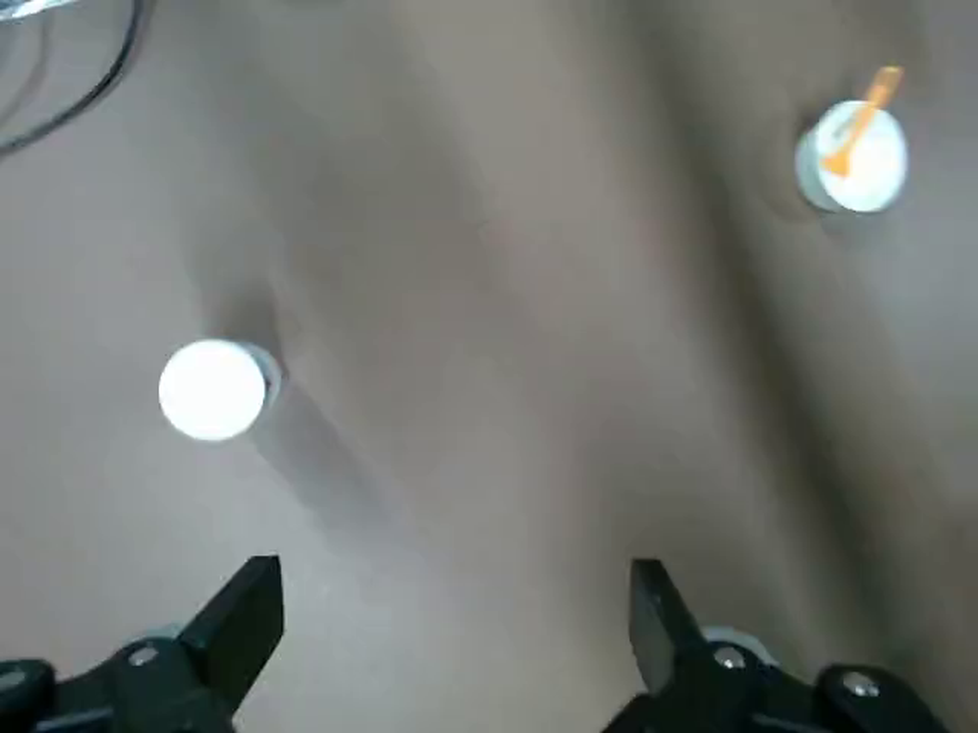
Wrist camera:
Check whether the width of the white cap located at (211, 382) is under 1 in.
Nope.

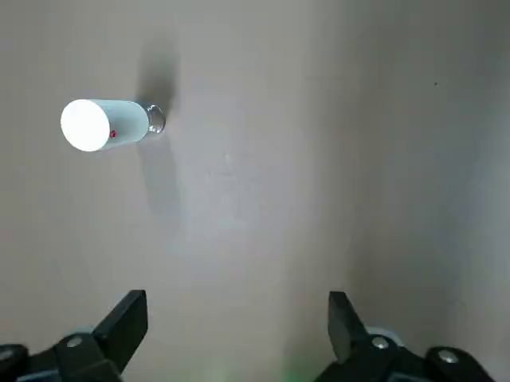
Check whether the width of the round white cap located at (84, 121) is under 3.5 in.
Yep.

